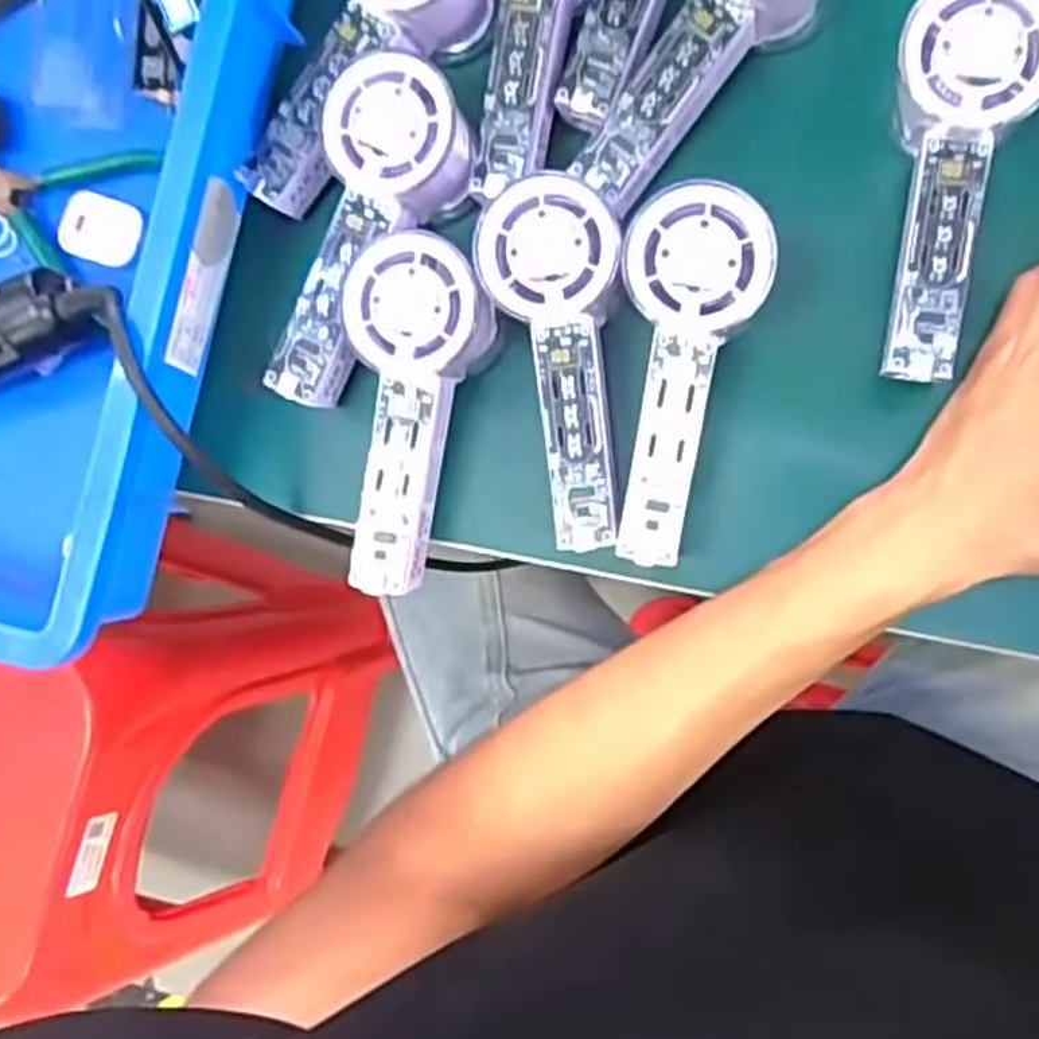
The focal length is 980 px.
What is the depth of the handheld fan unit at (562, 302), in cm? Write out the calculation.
Endpoints: (564, 173), (560, 551)
Actual span ≈ 15.7 cm
Span in pixels = √((564 - 560)² + (551 - 173)²) = 378 px
Distance from the camera = focal length · actual span / span in pixels = 980 · 15.7 / 378 = 40.7 cm
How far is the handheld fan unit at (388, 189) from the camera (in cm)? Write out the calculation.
Endpoints: (415, 55), (335, 407)
Actual span ≈ 15.5 cm
Span in pixels = √((415 - 335)² + (407 - 55)²) = 361 px
Distance from the camera = focal length · actual span / span in pixels = 980 · 15.5 / 361 = 42.1 cm
